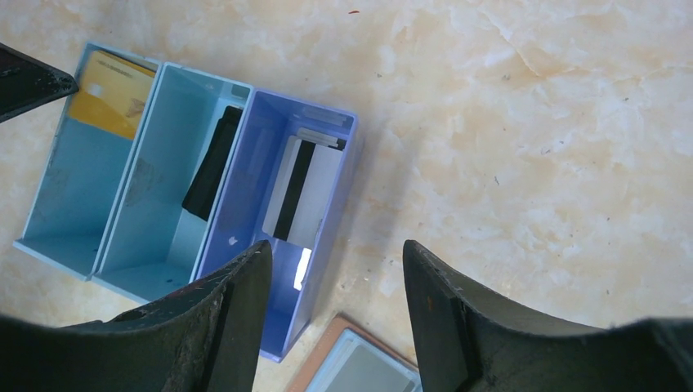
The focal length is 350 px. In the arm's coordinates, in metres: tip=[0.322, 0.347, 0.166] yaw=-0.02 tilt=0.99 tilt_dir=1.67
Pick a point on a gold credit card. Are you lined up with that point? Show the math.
Gold credit card: pixel (107, 105)
Going straight down, the gripper lands at: (373, 242)
Offset right in the image ≈ -0.203 m
Offset up in the image ≈ 0.108 m
Image right, in the arm's axes = (cos(yaw), sin(yaw)) = (cos(-0.02), sin(-0.02)) = (1.000, -0.020)
Image up, in the arm's axes = (-sin(yaw), cos(yaw)) = (0.020, 1.000)
Move = offset right * image right + offset up * image up = -0.203 * (1.000, -0.020) + 0.108 * (0.020, 1.000) = (-0.201, 0.112) m
Target = tip + move = (0.322, 0.347) + (-0.201, 0.112) = (0.121, 0.459) m
Distance to move = sqrt((-0.201)^2 + 0.112^2) = 0.230 m
Lined up (within 0.02 m)? 0.230 >= 0.02, so no
